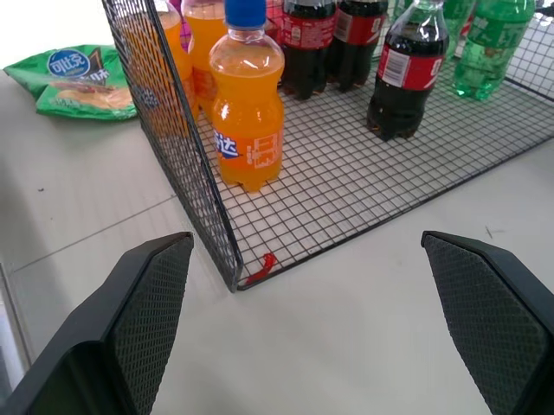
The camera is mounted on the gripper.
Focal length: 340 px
point <138, 164> vs point <243, 290> depth delta: 9.7 centimetres
depth of point <313, 378>: 20.9 centimetres
point <113, 124> minus point <260, 176> depth: 8.0 centimetres
depth to point <279, 28>: 39.5 centimetres
point <279, 28> → point <113, 124> length: 22.5 centimetres
point <546, 130> range from camera: 40.5 centimetres
estimated 3D distance, point <313, 378> to point <260, 176>: 17.8 centimetres
